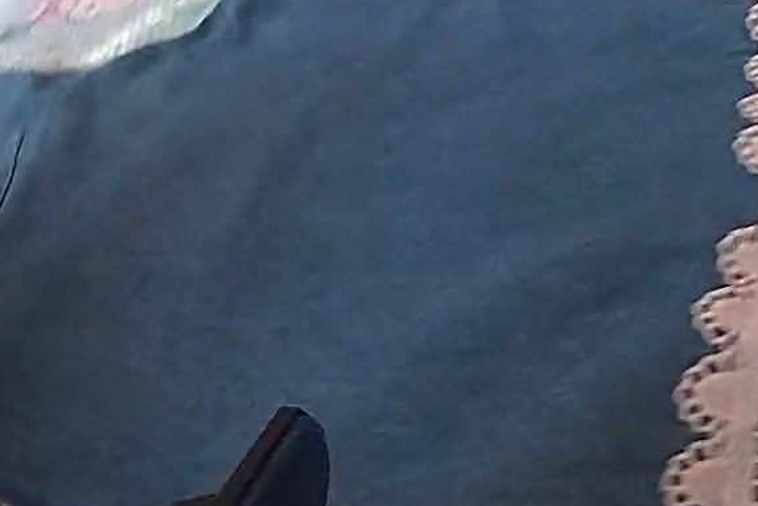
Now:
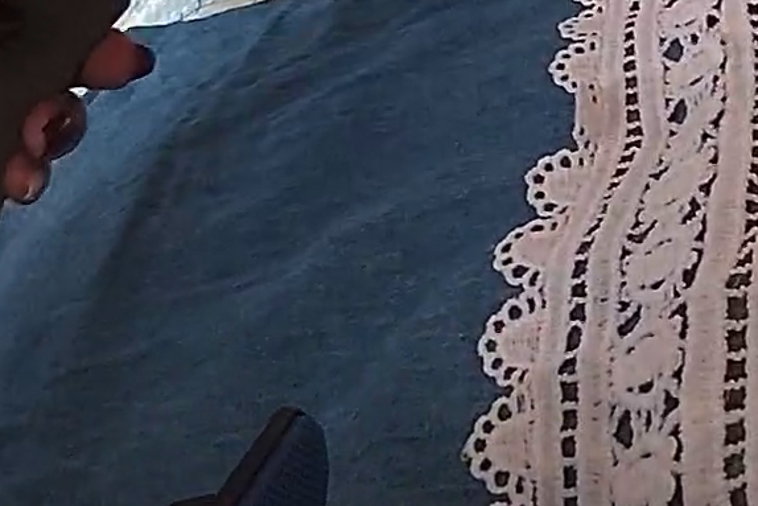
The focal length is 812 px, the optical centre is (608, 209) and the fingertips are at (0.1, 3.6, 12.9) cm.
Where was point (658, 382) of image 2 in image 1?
out of view
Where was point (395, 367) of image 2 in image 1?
[596, 397]
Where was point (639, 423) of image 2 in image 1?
out of view
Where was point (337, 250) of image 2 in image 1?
[518, 271]
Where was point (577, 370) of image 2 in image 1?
out of view
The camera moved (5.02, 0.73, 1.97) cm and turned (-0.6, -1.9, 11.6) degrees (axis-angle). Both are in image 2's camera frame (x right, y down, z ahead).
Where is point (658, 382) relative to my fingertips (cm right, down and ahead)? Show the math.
Match in image 1: out of view, so can't triangulate
Depth by eye ≈ 11.7 cm
Right of the camera = (x − centre x) × depth ÷ focal length = (658 − 608) × 11.7 ÷ 812 = 0.7 cm
Down from the camera = (y − centre y) × depth ÷ focal length = (382 − 209) × 11.7 ÷ 812 = 2.5 cm
Offset = (right, down, depth) − fingertips = (0.7, 2.5, 11.7) − (0.1, 3.6, 12.9) = (0.6, -1.1, -1.2) cm
Between the fingers? maybe
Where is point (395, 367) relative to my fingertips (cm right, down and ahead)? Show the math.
Match in image 1: (596, 397)
Lens distortion: small
With the camera's turn undone = (596, 397) rotated by (0.6, 1.9, -11.6) degrees = (660, 384)
Disparity in x = 660 − 395 = 265 px
Pixels from centre = 660 − 608 = 52 px
Depth = (focal length × move right − pixels from centre × move ahead) ÷ disparity = (812 × 5.02 − 52 × 1.97) ÷ 265 = (4076.24 − 102.44) ÷ 265 = 3973.8 ÷ 265 = 15.0 cm
Right of the camera ≈ -4.1 cm
Down from the camera ≈ 3.0 cm
Offset = (right, down, depth) − fingertips = (-4.1, 3.0, 15.0) − (0.1, 3.6, 12.9) = (-4.2, -0.6, 2.1) cm
Between the fingers? no
